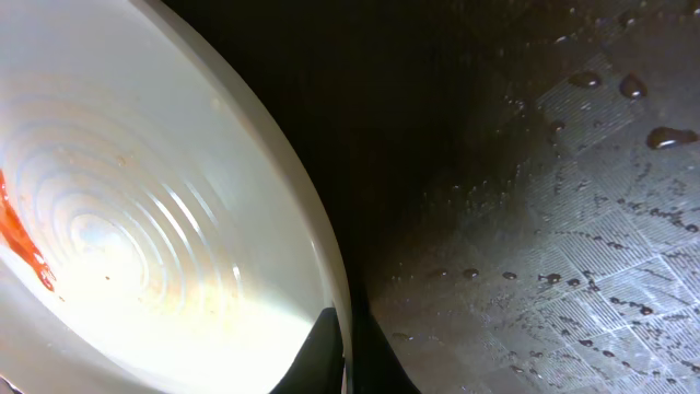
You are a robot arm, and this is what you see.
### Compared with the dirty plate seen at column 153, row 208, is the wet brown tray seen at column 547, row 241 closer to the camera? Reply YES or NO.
YES

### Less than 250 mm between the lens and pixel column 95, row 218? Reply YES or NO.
YES

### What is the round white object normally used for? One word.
Eating

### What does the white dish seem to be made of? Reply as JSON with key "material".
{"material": "ceramic"}

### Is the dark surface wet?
Yes, it has droplets.

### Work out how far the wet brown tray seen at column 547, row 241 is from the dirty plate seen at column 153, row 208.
102 mm

